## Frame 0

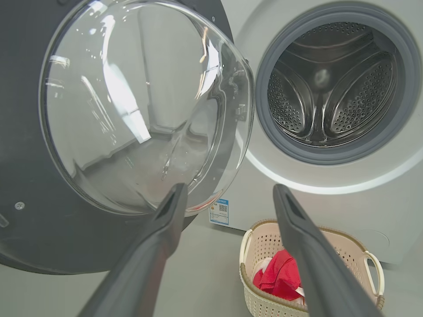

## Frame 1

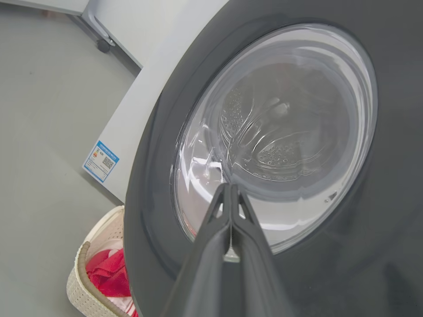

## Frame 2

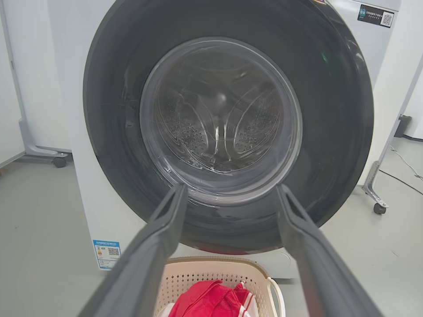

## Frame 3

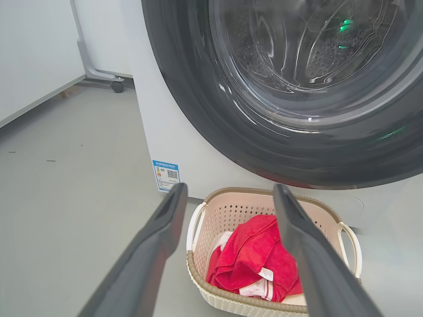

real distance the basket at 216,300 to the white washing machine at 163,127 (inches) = 12.5
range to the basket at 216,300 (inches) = 12.4
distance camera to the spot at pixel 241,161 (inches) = 15.3
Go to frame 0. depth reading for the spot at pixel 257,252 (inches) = 21.0
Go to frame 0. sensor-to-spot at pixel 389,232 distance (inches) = 18.4
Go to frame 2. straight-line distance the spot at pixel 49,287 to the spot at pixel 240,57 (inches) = 27.1
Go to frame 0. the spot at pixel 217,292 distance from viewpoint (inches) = 20.7
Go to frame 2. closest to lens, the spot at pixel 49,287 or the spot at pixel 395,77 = spot at pixel 49,287
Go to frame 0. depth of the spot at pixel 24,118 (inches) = 7.1
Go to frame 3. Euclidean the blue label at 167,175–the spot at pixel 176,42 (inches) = 12.5
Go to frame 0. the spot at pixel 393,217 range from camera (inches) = 17.6
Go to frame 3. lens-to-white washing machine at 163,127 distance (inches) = 18.0
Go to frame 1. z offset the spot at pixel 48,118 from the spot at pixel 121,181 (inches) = 3.6
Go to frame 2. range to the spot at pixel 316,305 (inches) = 2.4
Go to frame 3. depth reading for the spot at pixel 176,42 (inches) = 12.4
